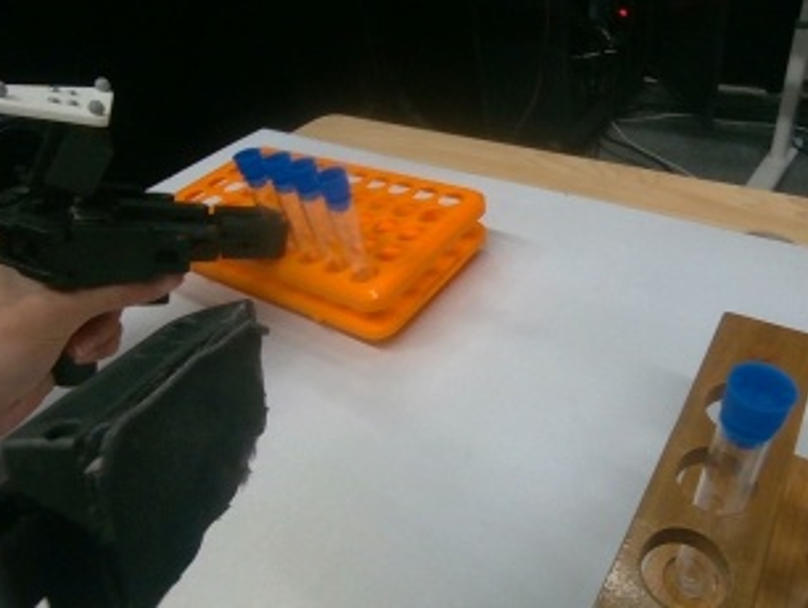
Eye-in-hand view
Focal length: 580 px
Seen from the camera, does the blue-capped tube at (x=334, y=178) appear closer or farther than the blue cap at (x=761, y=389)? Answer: farther
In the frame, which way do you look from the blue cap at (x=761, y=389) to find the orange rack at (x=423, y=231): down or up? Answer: up
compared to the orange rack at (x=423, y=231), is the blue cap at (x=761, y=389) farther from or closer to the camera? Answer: closer
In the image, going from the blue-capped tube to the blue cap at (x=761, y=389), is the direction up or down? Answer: down
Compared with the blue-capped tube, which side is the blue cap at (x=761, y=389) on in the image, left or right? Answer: right
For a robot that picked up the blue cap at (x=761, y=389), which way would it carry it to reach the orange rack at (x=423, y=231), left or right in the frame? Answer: left
